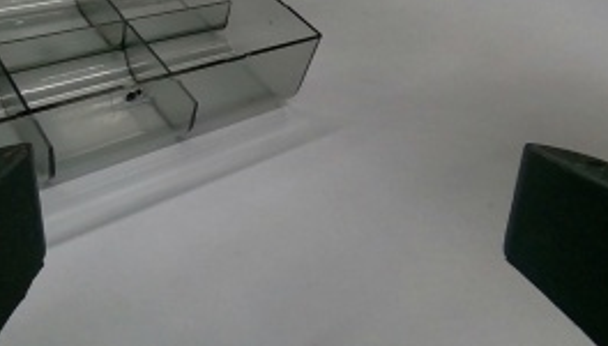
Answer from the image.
1. Give a pixel on any dividers, and its distance along the optical axis in m. (Use can't see it if it's out of view.)
column 127, row 38, 0.213 metres
